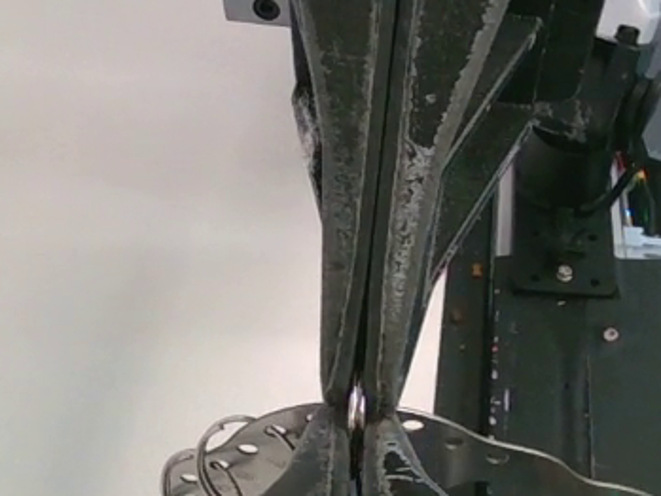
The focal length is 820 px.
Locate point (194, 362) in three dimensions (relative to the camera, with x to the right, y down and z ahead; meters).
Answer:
(-0.089, 0.076, 0.534)

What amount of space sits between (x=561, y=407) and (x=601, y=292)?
93mm

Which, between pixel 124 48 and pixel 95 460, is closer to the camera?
pixel 95 460

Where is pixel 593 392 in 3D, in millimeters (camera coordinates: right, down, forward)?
(164, 90, 492)

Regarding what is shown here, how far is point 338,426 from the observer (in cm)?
12.8

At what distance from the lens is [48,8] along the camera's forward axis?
2.649 feet

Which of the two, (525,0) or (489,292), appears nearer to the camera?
(525,0)

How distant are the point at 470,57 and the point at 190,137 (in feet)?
1.893

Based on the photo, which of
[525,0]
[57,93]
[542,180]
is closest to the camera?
[525,0]

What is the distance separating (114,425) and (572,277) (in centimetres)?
31.5

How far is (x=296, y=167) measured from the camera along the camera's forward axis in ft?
2.125

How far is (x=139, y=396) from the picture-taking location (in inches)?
20.42

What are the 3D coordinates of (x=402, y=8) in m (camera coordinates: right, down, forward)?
(0.011, -0.034, 0.121)

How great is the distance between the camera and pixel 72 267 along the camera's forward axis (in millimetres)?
594

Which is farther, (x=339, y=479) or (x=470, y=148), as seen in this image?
(x=470, y=148)

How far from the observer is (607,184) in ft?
1.898

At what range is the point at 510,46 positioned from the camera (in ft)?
0.497

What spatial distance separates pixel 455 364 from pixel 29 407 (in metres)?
0.274

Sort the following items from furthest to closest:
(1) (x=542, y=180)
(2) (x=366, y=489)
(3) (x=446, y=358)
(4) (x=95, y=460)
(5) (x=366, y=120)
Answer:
(1) (x=542, y=180) → (3) (x=446, y=358) → (4) (x=95, y=460) → (5) (x=366, y=120) → (2) (x=366, y=489)

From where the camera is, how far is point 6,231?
2.033 feet

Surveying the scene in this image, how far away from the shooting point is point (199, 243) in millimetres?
602

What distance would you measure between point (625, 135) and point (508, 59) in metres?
0.393

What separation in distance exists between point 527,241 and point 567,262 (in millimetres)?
32
